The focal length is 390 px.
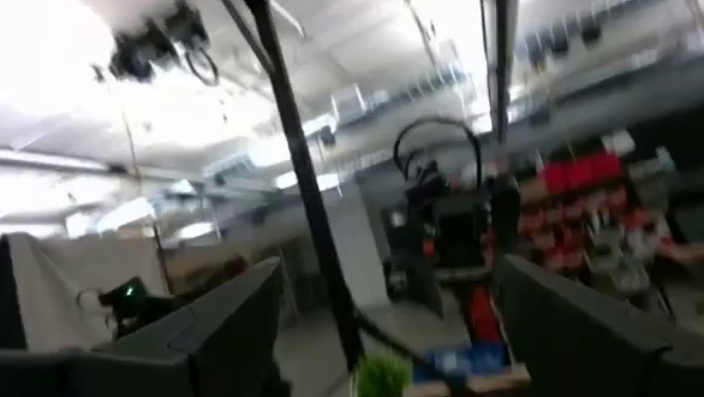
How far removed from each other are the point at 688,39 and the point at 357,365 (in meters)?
5.338

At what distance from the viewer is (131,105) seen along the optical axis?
10.650 ft

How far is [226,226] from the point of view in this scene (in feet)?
17.373

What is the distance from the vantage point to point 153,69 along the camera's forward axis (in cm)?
274.9

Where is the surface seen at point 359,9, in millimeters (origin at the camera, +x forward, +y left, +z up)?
(3048, -62, 1488)

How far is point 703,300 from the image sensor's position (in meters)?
3.116

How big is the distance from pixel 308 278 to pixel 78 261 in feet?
10.286

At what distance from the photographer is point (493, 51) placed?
2864mm

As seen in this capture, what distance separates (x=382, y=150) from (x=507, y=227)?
4529mm

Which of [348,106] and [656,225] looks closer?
[656,225]

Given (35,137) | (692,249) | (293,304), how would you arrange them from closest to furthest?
(692,249) → (35,137) → (293,304)

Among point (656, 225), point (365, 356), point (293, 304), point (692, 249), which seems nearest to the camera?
point (365, 356)

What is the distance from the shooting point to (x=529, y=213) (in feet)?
7.381

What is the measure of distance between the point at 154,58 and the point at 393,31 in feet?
6.451

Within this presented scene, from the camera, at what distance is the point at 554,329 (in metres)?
0.079

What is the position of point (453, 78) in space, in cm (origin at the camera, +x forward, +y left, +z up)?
(432.7, -113.3, 133.3)

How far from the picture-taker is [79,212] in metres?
4.112

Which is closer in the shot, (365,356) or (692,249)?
(365,356)

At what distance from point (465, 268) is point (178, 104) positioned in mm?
3576

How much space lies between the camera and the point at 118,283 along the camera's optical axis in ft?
7.627

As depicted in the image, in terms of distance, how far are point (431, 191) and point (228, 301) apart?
1.514ft

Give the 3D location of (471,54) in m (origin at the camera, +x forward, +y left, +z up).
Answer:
(4.023, -1.241, 1.489)

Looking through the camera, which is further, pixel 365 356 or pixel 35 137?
pixel 35 137
